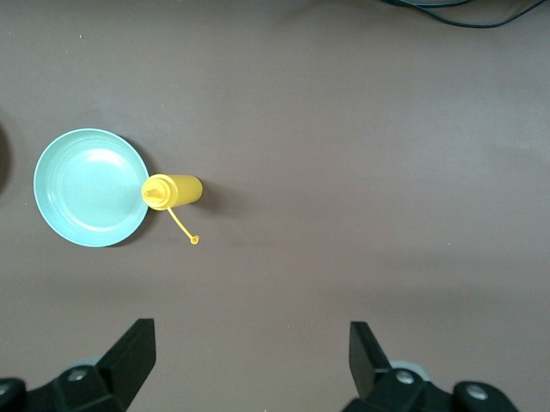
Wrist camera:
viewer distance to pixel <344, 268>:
57.9 centimeters.
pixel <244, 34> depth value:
54.3 centimeters.
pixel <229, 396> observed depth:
61.1 centimeters.
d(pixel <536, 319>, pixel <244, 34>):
70.4 centimeters.
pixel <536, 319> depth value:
58.1 centimeters.
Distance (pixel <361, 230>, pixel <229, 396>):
39.1 centimeters.
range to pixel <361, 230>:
57.2 centimeters.
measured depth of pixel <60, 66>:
55.6 centimeters.
